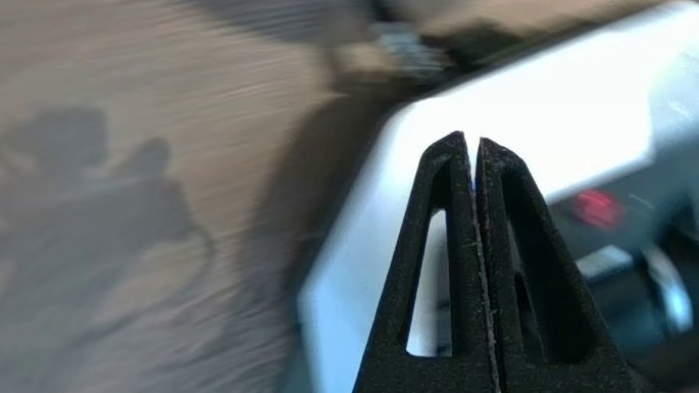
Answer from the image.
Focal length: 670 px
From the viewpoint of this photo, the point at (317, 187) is 72 cm away.
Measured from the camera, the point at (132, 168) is 68 cm away.
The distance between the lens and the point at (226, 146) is 69 cm.
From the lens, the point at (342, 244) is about 48 cm away.
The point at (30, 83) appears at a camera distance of 65 cm.
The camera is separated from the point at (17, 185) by 66 cm.
